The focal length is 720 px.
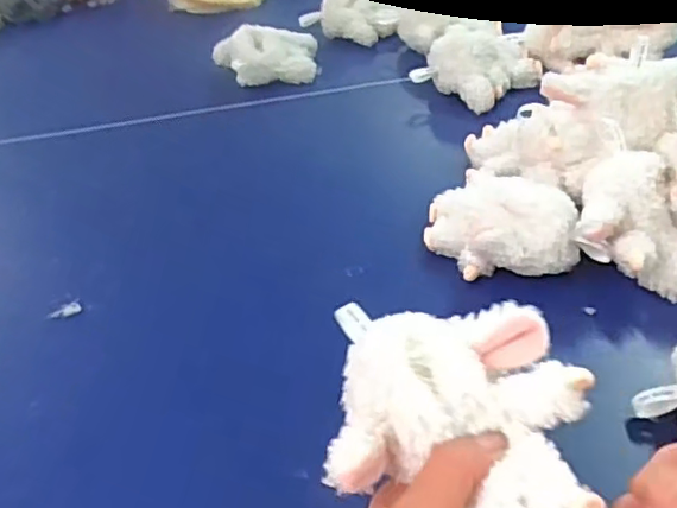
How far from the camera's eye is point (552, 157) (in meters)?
0.57

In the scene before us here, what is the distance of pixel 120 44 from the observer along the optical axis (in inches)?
45.45

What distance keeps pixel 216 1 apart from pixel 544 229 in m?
0.71

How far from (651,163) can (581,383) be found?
25.9 centimetres

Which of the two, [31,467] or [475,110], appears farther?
[475,110]

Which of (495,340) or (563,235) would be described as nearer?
(495,340)

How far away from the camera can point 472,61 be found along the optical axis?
0.75 meters

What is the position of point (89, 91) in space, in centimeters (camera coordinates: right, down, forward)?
(-38.3, -25.0, 110.3)

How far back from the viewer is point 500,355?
342 millimetres

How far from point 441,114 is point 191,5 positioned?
1.563 ft

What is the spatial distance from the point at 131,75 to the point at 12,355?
71.5 cm

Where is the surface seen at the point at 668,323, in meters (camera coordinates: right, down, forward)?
(0.227, 0.048, 0.493)

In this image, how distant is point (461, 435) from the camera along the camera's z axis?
0.31 meters

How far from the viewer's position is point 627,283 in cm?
52.5

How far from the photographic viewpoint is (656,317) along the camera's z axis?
0.50 meters

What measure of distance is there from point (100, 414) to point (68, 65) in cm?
78.8

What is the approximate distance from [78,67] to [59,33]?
5.9 cm

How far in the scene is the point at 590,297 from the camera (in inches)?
20.40

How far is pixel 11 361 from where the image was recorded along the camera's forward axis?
0.53 m

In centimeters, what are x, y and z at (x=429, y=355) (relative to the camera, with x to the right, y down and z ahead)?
(4.3, 4.8, 34.0)

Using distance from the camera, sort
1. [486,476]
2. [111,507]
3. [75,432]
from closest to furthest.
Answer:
1. [486,476]
2. [111,507]
3. [75,432]

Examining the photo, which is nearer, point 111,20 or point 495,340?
point 495,340

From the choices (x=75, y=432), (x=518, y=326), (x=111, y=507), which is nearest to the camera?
(x=518, y=326)
